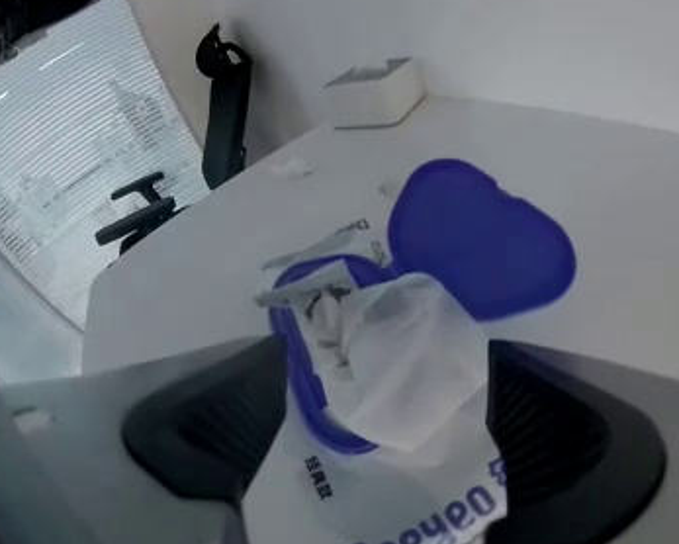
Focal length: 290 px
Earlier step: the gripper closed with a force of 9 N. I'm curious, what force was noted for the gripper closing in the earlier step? The gripper closed with a force of 9 N.
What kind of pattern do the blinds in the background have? They have thin, parallel stripes made by their slats.
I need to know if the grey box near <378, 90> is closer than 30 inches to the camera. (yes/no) Yes.
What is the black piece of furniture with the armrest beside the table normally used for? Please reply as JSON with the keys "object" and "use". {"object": "office chair", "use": "sitting on, usually at a desk or table"}
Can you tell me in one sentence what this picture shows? A gripper with two black fingers is over a white table, facing a white pack of wipes with an open blue lid and a wipe sticking out, with a tissue box and a black office chair further back.
